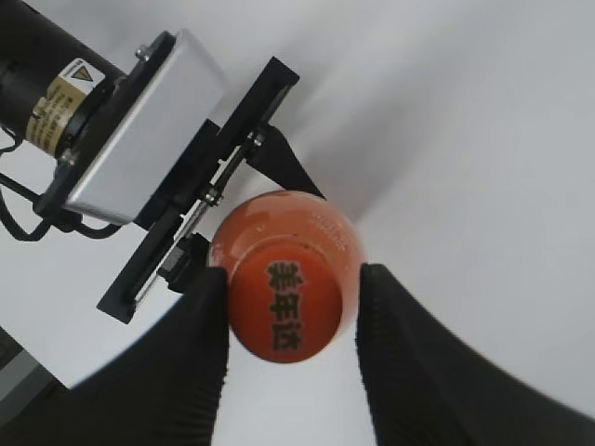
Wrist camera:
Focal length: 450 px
1. Need to know the nearer one: the point at (434, 390) or the cap at (289, 307).
the point at (434, 390)
2. please estimate depth for the point at (307, 87)
roughly 13.8 inches
3. the point at (47, 325) vs the point at (49, 82), which is further away
the point at (47, 325)
4. how far away is the point at (372, 77) from the camera in this shot
roughly 13.7 inches
5. Say the depth of the point at (102, 275).
roughly 13.9 inches
6. What's the camera's distance to the point at (416, 111)?
roughly 13.7 inches
7. Measure how far the point at (307, 87) and the point at (47, 325) are from each other.
roughly 10.7 inches
